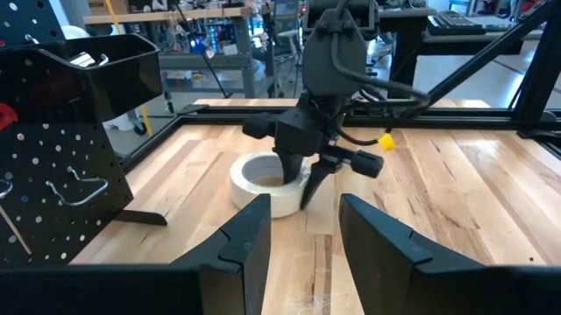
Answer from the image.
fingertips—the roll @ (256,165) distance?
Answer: That's about 331 millimeters.
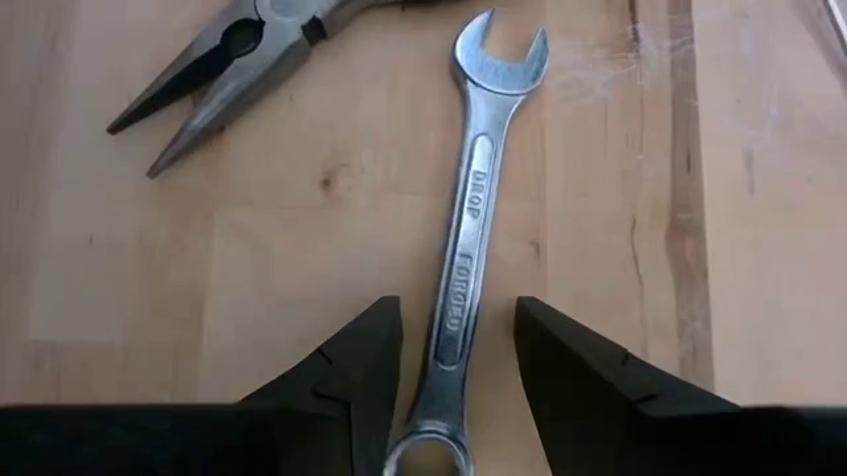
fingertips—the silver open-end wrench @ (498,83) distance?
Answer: That's about 58 millimeters.
